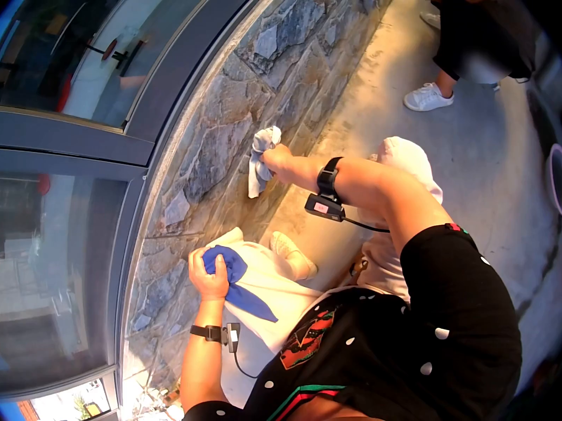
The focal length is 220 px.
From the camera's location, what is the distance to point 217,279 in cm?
42.5

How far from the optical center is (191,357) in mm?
320

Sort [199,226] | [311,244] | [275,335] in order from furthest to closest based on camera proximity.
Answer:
1. [311,244]
2. [199,226]
3. [275,335]

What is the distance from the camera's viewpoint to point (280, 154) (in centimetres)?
45.7

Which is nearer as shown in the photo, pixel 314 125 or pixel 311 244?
pixel 314 125

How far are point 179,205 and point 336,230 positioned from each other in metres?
0.597

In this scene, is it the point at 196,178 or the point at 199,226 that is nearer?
the point at 196,178

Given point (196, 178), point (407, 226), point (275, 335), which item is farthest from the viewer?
point (275, 335)

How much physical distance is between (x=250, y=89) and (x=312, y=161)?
19.8 cm

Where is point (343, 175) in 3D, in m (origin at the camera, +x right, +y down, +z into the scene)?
(0.099, -0.056, 0.332)

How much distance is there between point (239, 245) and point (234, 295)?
138mm

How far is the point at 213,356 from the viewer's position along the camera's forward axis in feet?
1.105

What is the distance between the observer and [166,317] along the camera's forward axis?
59.5 cm

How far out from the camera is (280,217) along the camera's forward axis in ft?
2.921

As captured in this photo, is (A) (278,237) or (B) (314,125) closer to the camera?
(B) (314,125)

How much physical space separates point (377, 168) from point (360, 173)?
0.028 meters

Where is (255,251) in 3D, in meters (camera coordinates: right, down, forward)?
(-0.067, 0.108, 0.566)

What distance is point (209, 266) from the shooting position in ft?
1.408

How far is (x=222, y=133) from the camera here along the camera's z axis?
1.327 ft

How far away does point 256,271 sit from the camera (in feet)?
1.650

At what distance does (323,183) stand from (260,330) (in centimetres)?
36.6

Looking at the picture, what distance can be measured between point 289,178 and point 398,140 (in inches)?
9.10

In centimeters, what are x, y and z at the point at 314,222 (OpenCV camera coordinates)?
(13.0, 4.5, 84.0)
